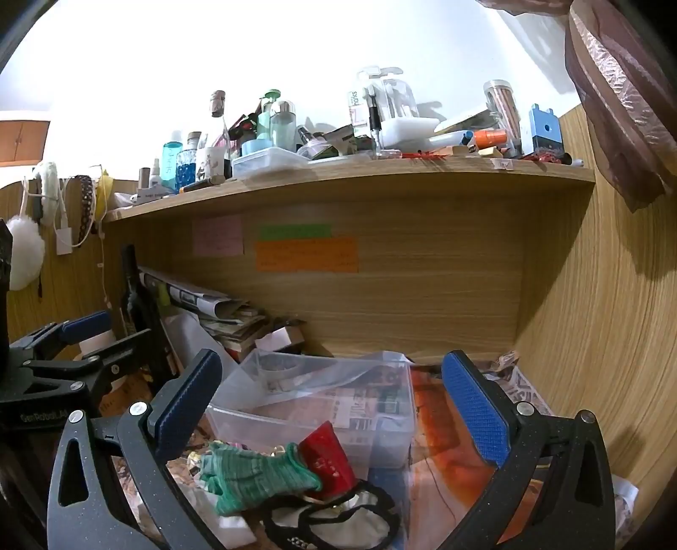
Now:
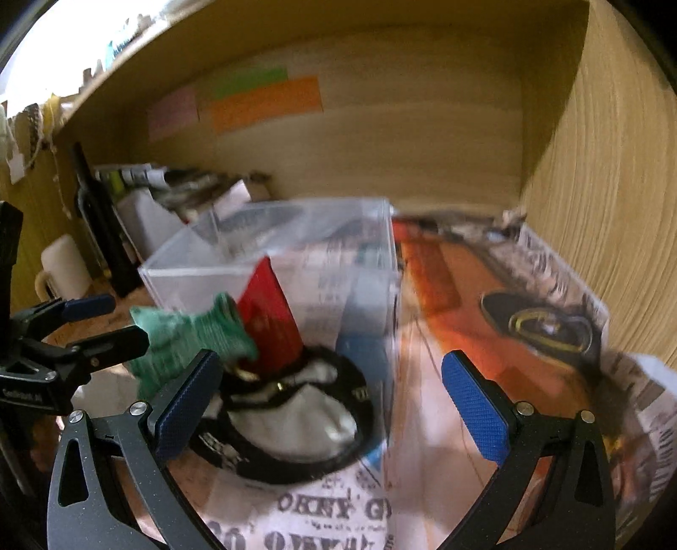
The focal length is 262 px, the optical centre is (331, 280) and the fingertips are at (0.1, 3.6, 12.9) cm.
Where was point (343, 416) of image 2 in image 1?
[380, 523]
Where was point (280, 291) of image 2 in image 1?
[337, 442]
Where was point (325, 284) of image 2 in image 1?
[354, 427]
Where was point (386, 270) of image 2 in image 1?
[404, 418]
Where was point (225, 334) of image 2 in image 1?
[297, 473]
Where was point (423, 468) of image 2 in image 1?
out of view
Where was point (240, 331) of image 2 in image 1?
[307, 470]
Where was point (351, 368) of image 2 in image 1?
[385, 495]
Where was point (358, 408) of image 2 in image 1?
[391, 518]
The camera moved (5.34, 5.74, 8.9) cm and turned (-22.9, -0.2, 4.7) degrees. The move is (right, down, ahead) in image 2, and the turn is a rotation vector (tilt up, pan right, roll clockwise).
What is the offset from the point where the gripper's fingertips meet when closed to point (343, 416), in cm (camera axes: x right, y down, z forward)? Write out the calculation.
Same point in image 1: (380, 523)
Lens distortion: too large to triangulate
Estimated depth ≈ 14.0 cm
Right of the camera ≈ 0.7 cm
Down from the camera ≈ 8.0 cm
From the fingertips = (right, down, depth) - fingertips = (0.7, 8.0, 14.0) - (0.1, 3.6, 12.9) = (0.6, 4.4, 1.1) cm
Would the fingertips close on that exact spot? no
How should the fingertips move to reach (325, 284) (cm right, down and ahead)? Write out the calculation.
Same point in image 1: (354, 427)
Lens distortion: too large to triangulate
Estimated depth ≈ 20.1 cm
Right of the camera = (x - centre x) * depth / focal length = (325 - 331) * 20.1 / 262 = -0.5 cm
Down from the camera = (y - centre y) * depth / focal length = (284 - 280) * 20.1 / 262 = 0.3 cm
From the fingertips = (right, down, depth) - fingertips = (-0.5, 0.3, 20.1) - (0.1, 3.6, 12.9) = (-0.6, -3.3, 7.2) cm
Would the fingertips close on that exact spot? no
